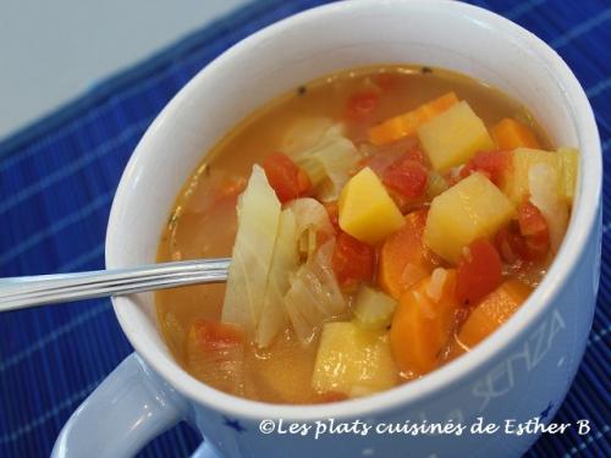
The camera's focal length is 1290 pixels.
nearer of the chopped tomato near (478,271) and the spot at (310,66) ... the chopped tomato near (478,271)
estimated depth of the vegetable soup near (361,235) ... 29.1 centimeters
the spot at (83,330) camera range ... 37.8 centimeters
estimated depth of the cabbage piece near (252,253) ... 29.3 centimeters
